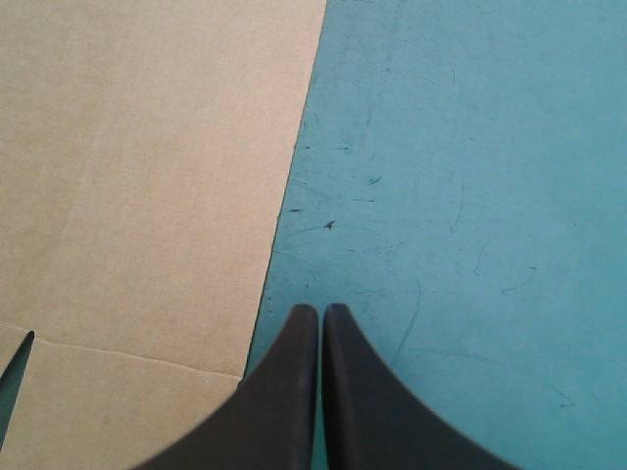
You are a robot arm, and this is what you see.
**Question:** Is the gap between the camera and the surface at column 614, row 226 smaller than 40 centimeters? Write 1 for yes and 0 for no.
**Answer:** 1

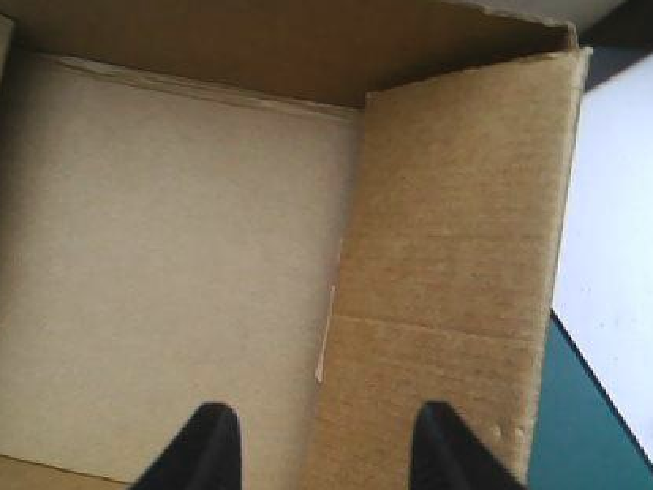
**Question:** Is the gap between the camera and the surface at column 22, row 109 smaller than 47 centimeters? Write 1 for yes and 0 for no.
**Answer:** 1

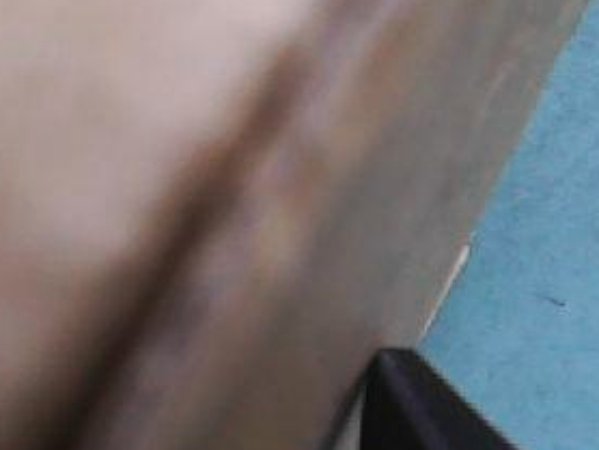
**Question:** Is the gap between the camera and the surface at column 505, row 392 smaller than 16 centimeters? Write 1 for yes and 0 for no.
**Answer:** 0

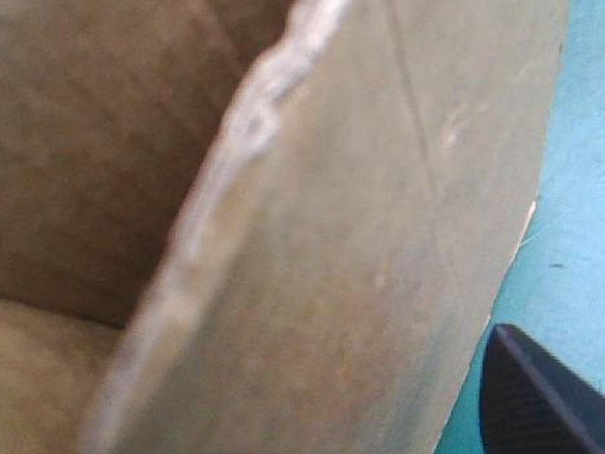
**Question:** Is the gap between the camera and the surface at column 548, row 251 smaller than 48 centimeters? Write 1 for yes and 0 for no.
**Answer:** 1

